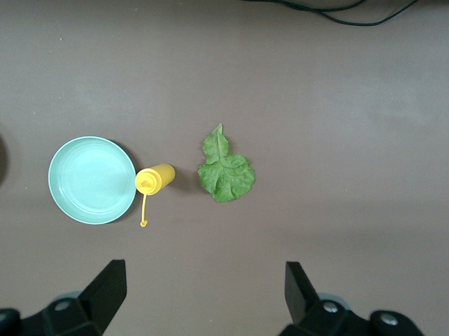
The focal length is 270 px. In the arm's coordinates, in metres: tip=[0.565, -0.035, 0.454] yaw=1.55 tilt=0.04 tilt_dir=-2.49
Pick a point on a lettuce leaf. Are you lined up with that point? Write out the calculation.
Lettuce leaf: at (226, 175)
Where the gripper would land: (224, 179)
Offset right in the picture: about 0.006 m
Offset up in the picture: about 0.009 m
Picture right, in the arm's axes = (cos(yaw), sin(yaw)) = (cos(1.55), sin(1.55)) = (0.021, 1.000)
Picture up, in the arm's axes = (-sin(yaw), cos(yaw)) = (-1.000, 0.021)
Move = offset right * picture right + offset up * picture up = 0.006 * (0.021, 1.000) + 0.009 * (-1.000, 0.021) = (-0.009, 0.006) m
Target = tip + move = (0.565, -0.035) + (-0.009, 0.006) = (0.556, -0.029) m
Length of the move = sqrt((-0.009)^2 + 0.006^2) = 0.011 m
Lined up (within 0.02 m)? 0.011 < 0.02, so yes
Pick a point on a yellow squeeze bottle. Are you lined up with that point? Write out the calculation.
Yellow squeeze bottle: at (151, 178)
Where the gripper would land: (224, 179)
Offset right in the picture: about -0.121 m
Offset up in the picture: about 0.019 m
Picture right, in the arm's axes = (cos(yaw), sin(yaw)) = (cos(1.55), sin(1.55)) = (0.021, 1.000)
Picture up, in the arm's axes = (-sin(yaw), cos(yaw)) = (-1.000, 0.021)
Move = offset right * picture right + offset up * picture up = -0.121 * (0.021, 1.000) + 0.019 * (-1.000, 0.021) = (-0.022, -0.121) m
Target = tip + move = (0.565, -0.035) + (-0.022, -0.121) = (0.543, -0.156) m
Length of the move = sqrt((-0.022)^2 + (-0.121)^2) = 0.123 m
Lined up (within 0.02 m)? 0.123 >= 0.02, so no
